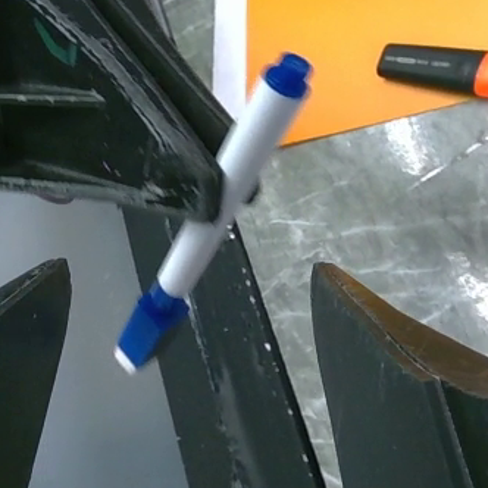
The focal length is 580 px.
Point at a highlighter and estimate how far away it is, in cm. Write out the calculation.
Pixel: (476, 72)
Endpoints: (460, 93), (465, 50)
Size in pixels = √((465 - 460)² + (93 - 50)²) = 43 px
Real size ≈ 2.5 cm
Depth = focal length × real size / size in pixels = 580 × 2.5 / 43 = 33.7 cm
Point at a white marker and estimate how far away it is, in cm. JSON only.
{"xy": [253, 137], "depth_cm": 11.7}
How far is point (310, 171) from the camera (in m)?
0.435
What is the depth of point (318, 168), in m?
0.430
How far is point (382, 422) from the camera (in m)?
0.086
